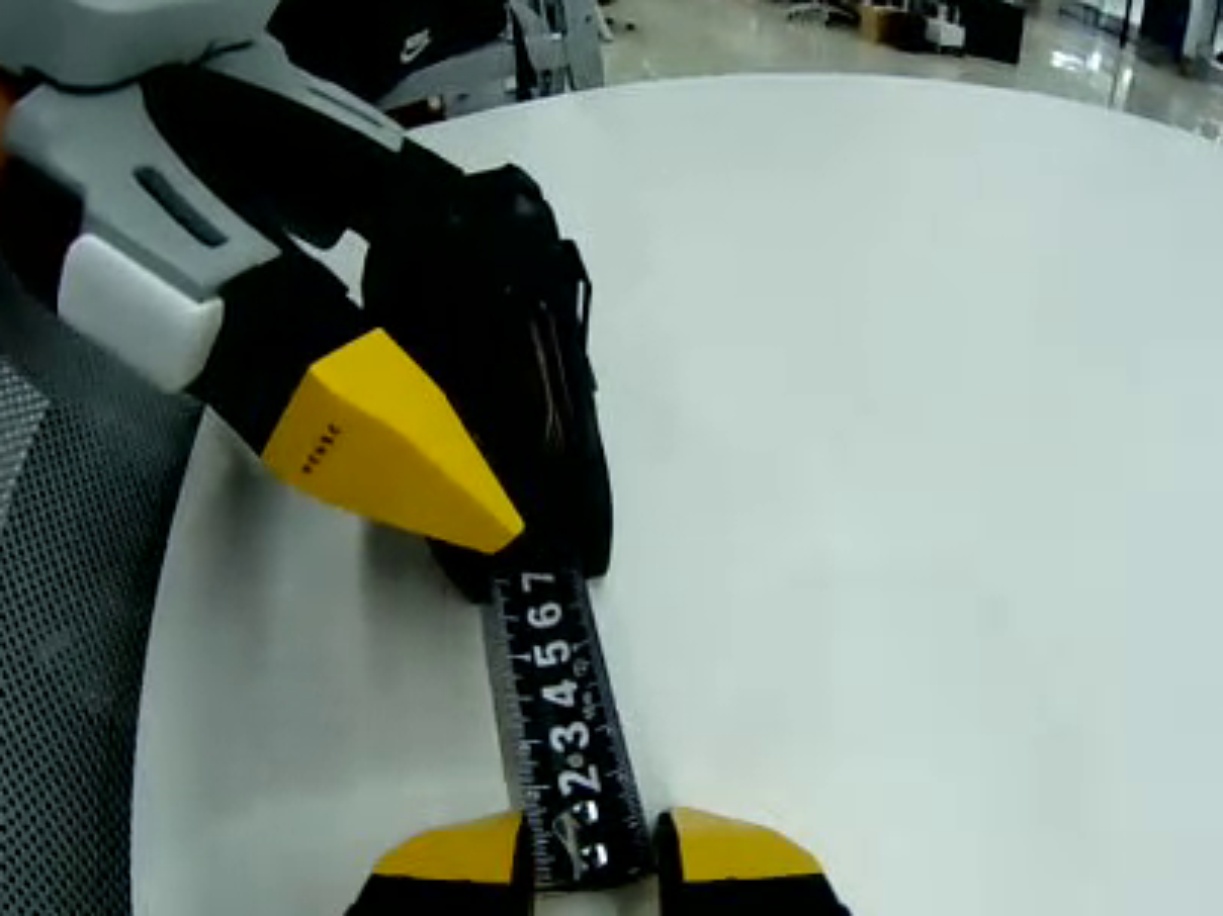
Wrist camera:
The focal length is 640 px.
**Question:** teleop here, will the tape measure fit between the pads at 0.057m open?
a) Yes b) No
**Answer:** a)

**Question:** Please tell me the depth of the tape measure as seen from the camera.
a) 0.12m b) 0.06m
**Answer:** a)

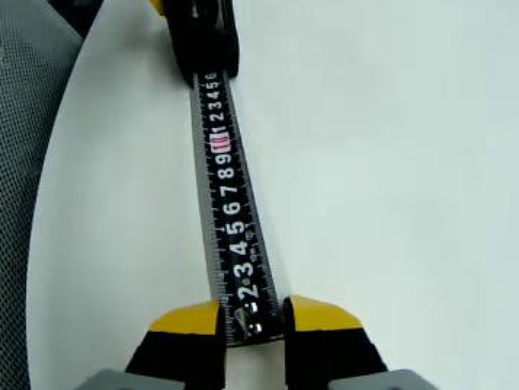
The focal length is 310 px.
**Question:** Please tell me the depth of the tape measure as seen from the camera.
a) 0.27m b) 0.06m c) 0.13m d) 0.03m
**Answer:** c)

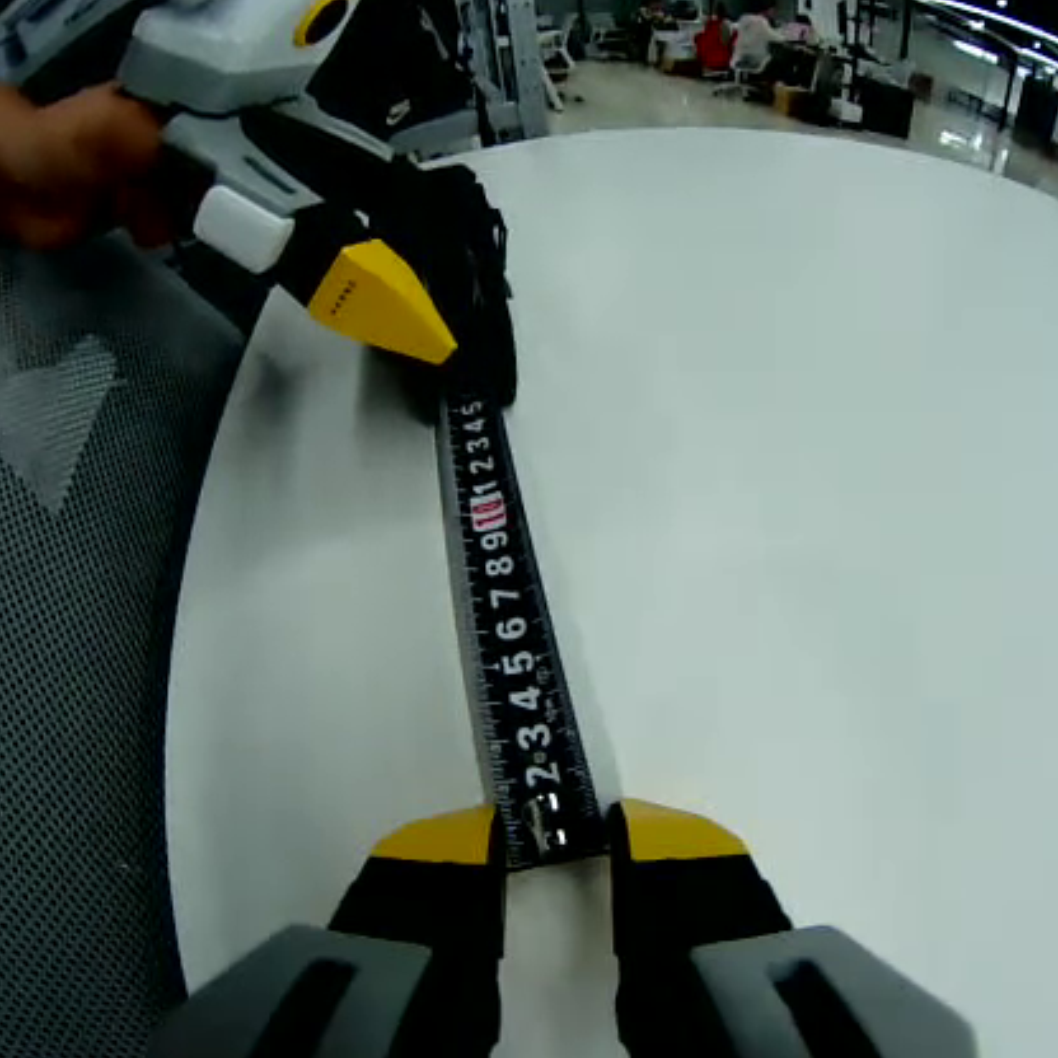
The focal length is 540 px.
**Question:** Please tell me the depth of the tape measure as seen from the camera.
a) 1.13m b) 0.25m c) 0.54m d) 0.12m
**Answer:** d)

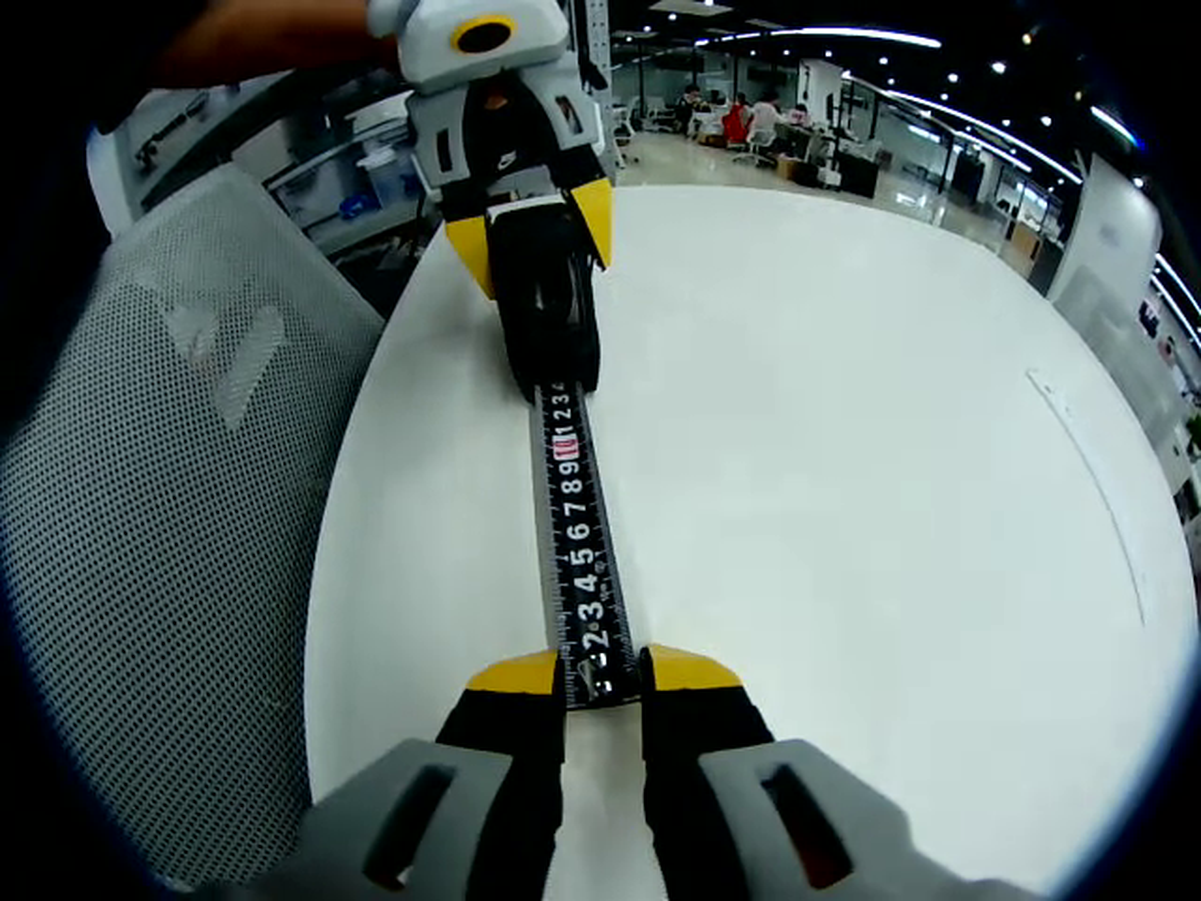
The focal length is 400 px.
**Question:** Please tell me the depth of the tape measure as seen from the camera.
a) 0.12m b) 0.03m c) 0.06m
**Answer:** a)

